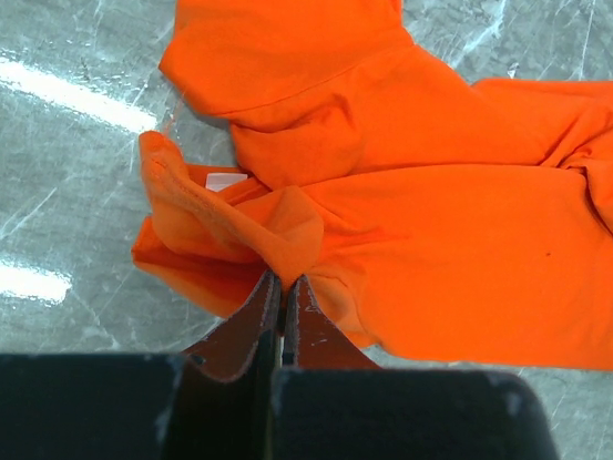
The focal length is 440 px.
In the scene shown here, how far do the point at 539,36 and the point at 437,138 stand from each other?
0.155 metres

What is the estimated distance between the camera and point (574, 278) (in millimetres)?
421

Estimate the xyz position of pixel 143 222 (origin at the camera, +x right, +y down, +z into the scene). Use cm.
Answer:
(-9.6, -0.5, 25.6)

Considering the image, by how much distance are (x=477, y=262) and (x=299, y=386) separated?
0.367 meters

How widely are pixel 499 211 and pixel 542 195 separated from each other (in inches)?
1.97

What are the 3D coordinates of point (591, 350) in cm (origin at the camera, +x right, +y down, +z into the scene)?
(29.7, 12.6, 44.8)

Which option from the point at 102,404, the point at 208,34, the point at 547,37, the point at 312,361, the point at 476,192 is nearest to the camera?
the point at 102,404

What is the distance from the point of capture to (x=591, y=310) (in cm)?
43.7

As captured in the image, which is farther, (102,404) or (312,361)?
(312,361)

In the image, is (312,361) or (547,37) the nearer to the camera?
(312,361)

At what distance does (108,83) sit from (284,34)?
113mm

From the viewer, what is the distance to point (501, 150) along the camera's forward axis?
363 millimetres

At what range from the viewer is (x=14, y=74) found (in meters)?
0.237

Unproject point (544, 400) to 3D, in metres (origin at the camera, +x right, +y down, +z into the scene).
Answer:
(0.245, 0.175, 0.441)

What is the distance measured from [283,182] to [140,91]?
0.339ft

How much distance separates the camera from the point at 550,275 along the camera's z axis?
407mm

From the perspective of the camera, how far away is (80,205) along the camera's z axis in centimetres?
25.7

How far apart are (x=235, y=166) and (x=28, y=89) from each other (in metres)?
0.125

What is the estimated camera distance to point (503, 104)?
1.193 feet

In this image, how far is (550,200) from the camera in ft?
1.271

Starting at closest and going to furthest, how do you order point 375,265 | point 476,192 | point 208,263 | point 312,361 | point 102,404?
1. point 102,404
2. point 312,361
3. point 208,263
4. point 375,265
5. point 476,192

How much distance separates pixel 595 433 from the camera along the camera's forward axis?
48.1 centimetres

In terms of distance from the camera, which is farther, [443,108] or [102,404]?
[443,108]
